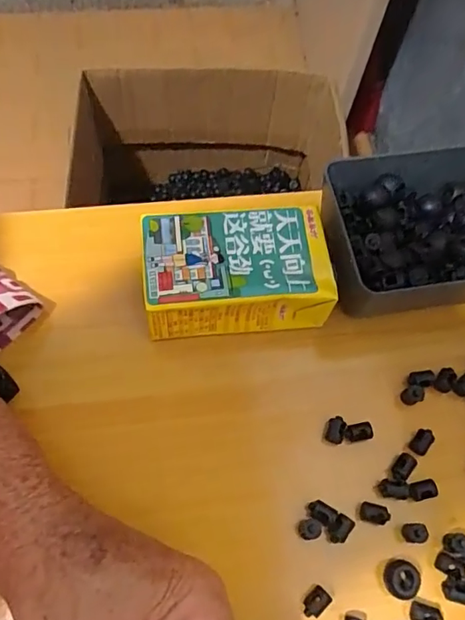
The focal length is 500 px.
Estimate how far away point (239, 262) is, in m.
0.277
